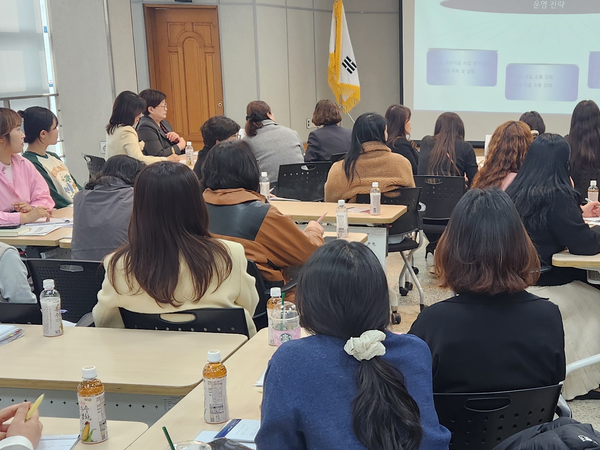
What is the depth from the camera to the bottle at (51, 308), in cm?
306.8
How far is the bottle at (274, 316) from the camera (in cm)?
302.1
